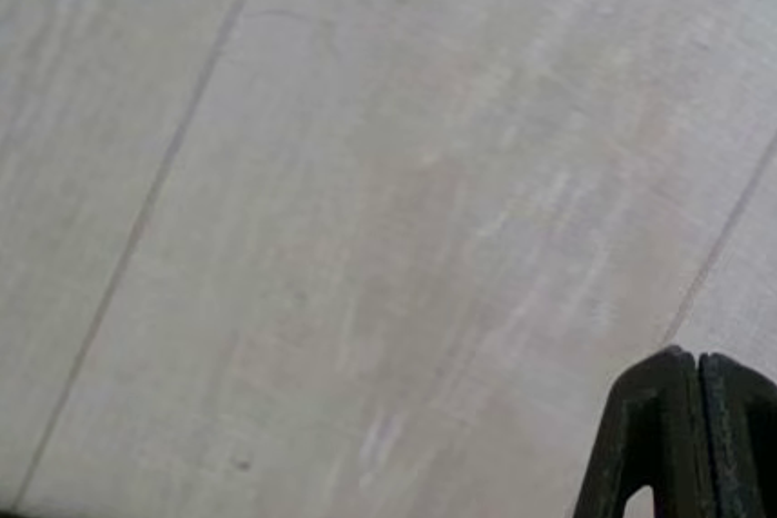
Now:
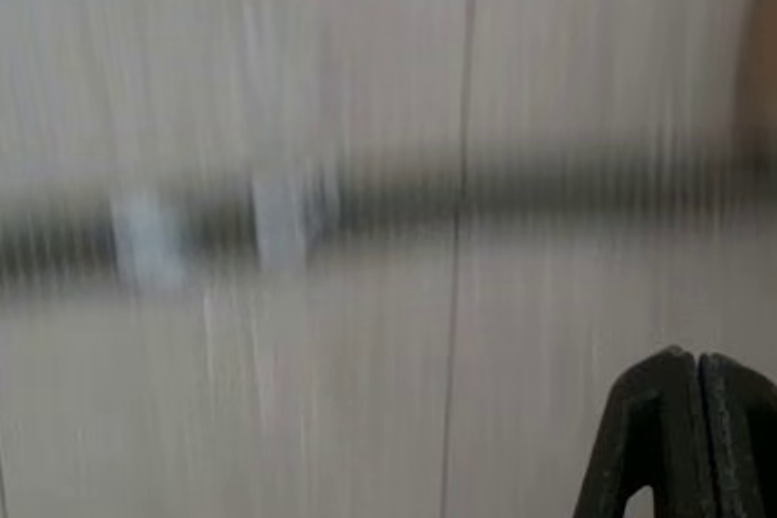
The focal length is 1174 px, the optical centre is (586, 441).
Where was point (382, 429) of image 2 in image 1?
out of view
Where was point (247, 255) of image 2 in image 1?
out of view
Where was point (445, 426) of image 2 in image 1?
out of view
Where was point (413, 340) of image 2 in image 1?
out of view
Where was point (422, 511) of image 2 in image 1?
out of view
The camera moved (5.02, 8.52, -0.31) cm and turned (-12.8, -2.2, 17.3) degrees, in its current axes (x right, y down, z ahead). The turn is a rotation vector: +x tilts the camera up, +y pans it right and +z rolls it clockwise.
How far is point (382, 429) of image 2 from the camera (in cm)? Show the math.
In image 1: out of view, so can't triangulate
Estimated depth ≈ 58.3 cm
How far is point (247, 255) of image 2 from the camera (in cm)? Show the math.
In image 1: out of view, so can't triangulate
Estimated depth ≈ 53.2 cm
